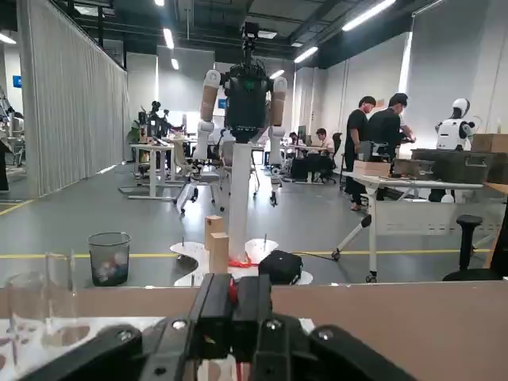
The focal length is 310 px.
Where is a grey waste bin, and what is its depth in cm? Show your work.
Pixel: (109, 257)
Edge pixels: (90, 259), (128, 259)
Size in the image = 128 - 90 = 38 px
True size ~ 22.5 cm
Distance = focal length * true size / size in the image = 310 * 22.5 / 38 = 183.6 cm
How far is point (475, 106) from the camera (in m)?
4.477
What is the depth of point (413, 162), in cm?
220.7
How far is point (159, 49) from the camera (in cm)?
690.2
